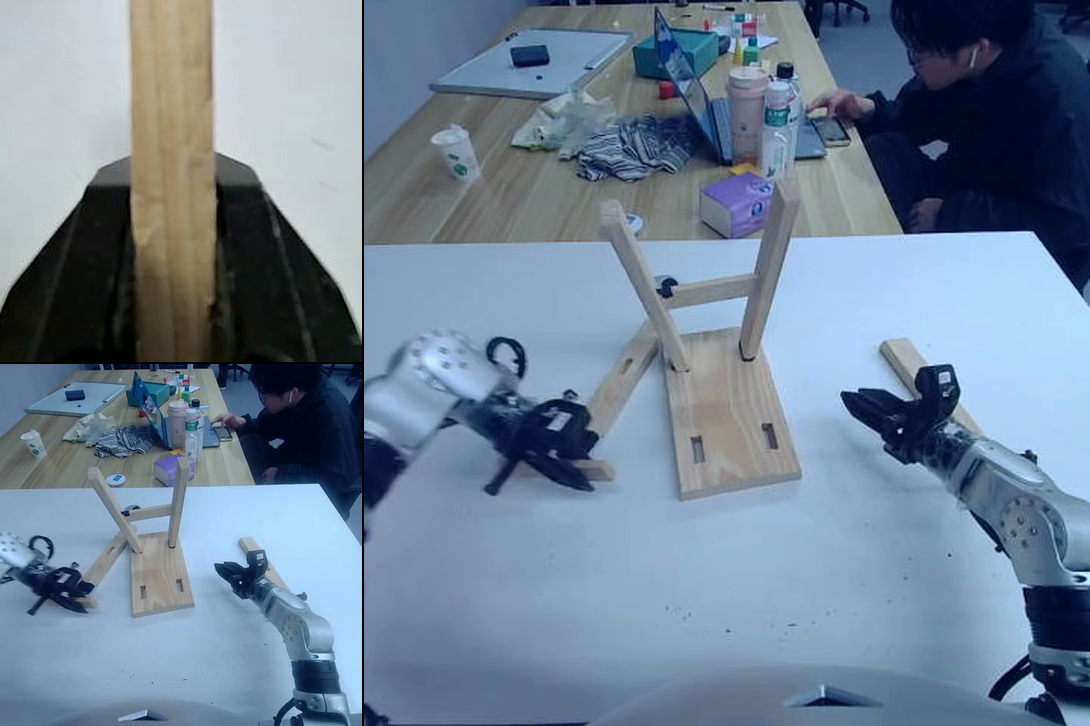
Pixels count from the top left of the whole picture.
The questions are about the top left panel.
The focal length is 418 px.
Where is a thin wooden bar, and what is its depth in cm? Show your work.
Location: (172, 65)
Endpoints: (130, 197), (215, 197)
Apparent size = 215 - 130 = 85 px
True size ≈ 1.3 cm
Depth = focal length · true size / apparent size = 418 · 1.3 / 85 = 6.4 cm
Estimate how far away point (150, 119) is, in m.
0.063
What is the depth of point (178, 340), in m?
0.067
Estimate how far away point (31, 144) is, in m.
0.128
